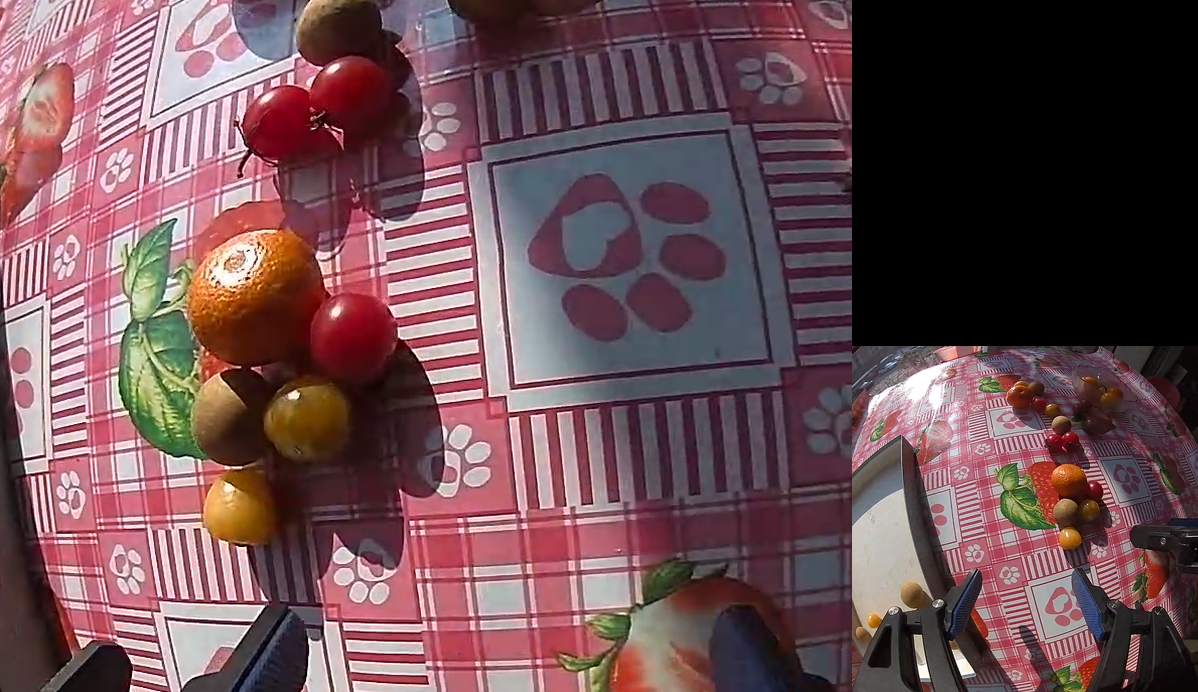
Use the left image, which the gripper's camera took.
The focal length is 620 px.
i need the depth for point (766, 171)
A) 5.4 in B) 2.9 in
A
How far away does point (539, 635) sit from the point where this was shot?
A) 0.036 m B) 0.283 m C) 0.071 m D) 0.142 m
D
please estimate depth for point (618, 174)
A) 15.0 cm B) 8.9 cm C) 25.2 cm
A
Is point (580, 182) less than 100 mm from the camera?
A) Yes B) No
B
